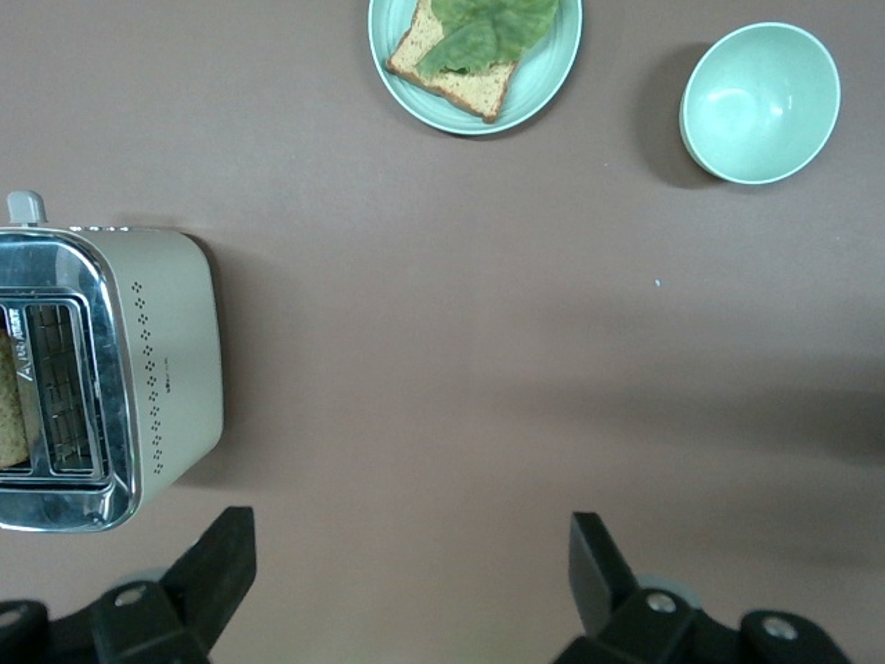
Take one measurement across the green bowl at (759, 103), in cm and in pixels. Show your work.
Real size ≈ 13.7 cm
Opposite edges: (708, 51), (813, 156)
Apparent size = √((813 − 708)² + (156 − 51)²) = 148 px
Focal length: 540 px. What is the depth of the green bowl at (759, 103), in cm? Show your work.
Distance = focal length × real size ÷ apparent size = 540 × 13.7 ÷ 148 = 50.0 cm
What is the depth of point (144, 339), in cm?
44.3
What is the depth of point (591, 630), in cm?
12.6
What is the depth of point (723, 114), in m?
0.518
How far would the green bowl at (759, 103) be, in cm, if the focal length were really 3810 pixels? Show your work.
Distance = focal length × real size ÷ apparent size = 3810 × 13.7 ÷ 148 = 352.7 cm
